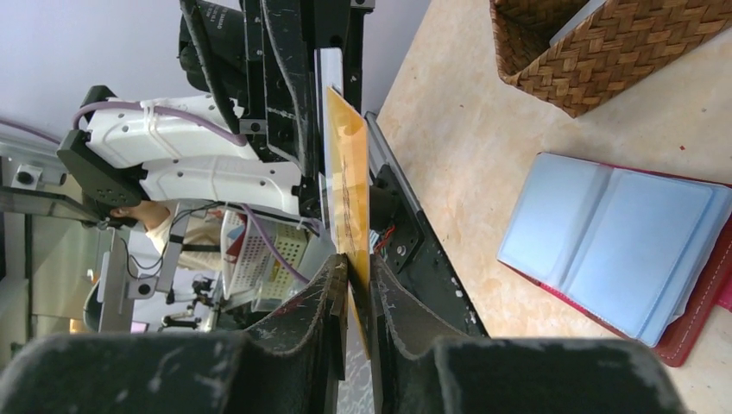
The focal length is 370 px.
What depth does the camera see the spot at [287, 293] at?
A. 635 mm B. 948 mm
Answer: B
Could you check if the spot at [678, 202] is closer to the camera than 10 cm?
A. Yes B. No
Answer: B
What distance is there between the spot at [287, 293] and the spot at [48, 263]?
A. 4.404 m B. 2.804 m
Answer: A
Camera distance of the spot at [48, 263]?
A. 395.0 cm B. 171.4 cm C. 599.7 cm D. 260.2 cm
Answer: A
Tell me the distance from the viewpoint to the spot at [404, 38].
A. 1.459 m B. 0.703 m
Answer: B
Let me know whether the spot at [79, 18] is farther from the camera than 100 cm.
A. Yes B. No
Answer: B
